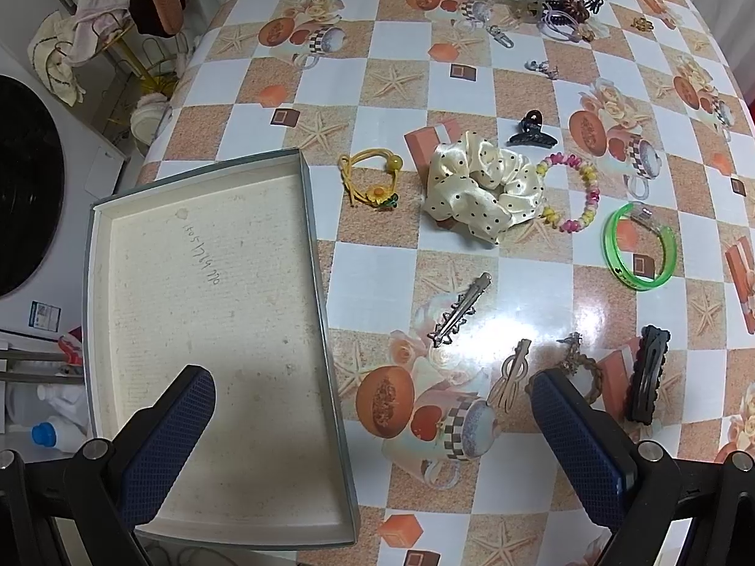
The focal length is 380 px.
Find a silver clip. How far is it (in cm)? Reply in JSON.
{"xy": [459, 317], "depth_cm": 27.2}
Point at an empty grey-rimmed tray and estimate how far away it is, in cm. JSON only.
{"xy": [311, 272], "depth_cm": 28.5}
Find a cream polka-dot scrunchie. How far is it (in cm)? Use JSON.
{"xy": [481, 191], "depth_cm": 24.4}
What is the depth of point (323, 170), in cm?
31.3
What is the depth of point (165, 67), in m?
0.973
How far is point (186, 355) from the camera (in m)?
0.271
